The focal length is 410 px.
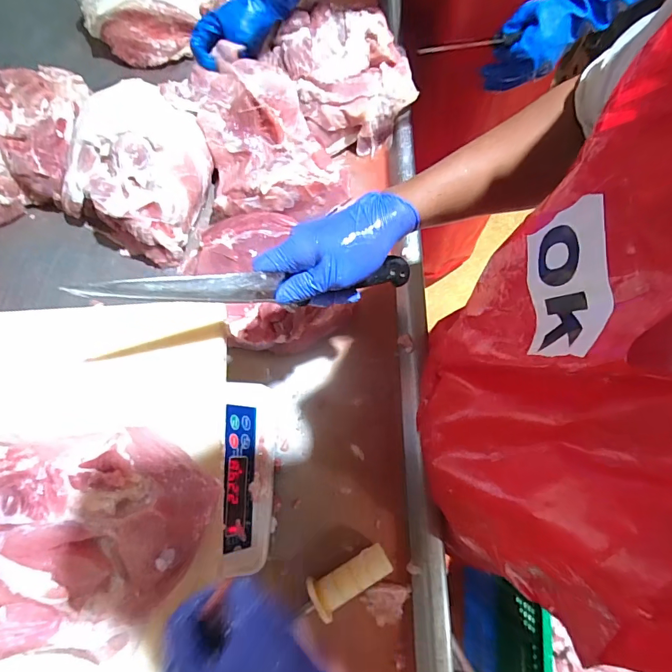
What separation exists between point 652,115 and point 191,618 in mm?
391

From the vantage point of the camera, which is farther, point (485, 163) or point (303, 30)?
point (303, 30)

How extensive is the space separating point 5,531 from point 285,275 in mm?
298

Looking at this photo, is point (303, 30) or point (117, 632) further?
point (303, 30)

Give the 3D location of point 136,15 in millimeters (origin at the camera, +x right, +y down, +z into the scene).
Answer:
(-343, -549, 709)

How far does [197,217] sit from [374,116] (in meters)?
0.337

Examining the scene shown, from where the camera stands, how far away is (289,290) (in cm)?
37.1

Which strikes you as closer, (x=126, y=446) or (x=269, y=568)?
(x=126, y=446)

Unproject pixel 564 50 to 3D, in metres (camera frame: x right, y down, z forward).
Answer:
(0.373, -0.466, 0.675)

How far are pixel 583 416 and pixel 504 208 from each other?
0.809 feet

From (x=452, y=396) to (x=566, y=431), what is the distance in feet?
0.485

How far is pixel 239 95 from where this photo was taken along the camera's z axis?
2.077ft

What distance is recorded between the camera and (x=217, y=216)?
2.198 feet

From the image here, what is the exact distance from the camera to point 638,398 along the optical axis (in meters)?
0.199

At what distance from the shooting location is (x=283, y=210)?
0.630 meters

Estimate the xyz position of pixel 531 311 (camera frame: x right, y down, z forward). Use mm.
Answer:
(124, -15, 263)

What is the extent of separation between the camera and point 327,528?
0.553 meters

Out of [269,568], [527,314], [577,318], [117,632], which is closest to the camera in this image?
[577,318]

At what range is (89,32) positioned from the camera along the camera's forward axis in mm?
748

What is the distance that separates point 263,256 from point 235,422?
227mm

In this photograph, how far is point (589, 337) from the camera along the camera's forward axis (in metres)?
0.204

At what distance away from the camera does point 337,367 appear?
0.607 metres

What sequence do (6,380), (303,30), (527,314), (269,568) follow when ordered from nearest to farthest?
1. (527,314)
2. (6,380)
3. (269,568)
4. (303,30)
